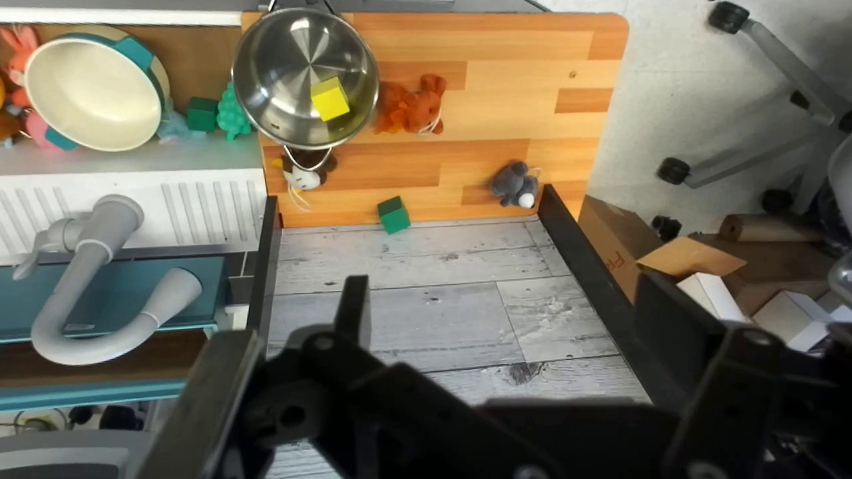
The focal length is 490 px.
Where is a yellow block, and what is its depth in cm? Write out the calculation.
Position in the image: (330, 99)
Edges: (321, 82), (335, 118)
Size in the image = √((335 - 321)² + (118 - 82)²) = 39 px
True size ≈ 3.9 cm
Distance from the camera = focal length · true size / size in the image = 490 · 3.9 / 39 = 49.0 cm
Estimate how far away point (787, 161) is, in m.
1.376
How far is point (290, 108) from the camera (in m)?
0.508
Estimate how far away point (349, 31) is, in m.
0.434
